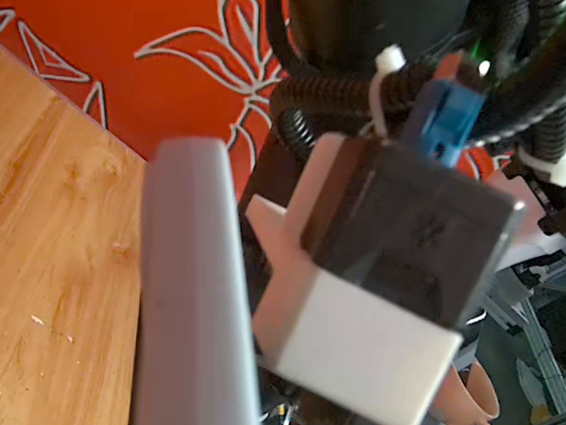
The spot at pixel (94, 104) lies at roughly 30.6 in from the camera.
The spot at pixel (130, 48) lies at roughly 28.9 in from the camera.
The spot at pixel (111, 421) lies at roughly 19.1 in from the camera.
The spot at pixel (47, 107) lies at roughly 25.7 in from the camera.
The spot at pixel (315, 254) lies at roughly 4.3 in from the camera.
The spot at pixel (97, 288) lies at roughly 21.9 in from the camera.
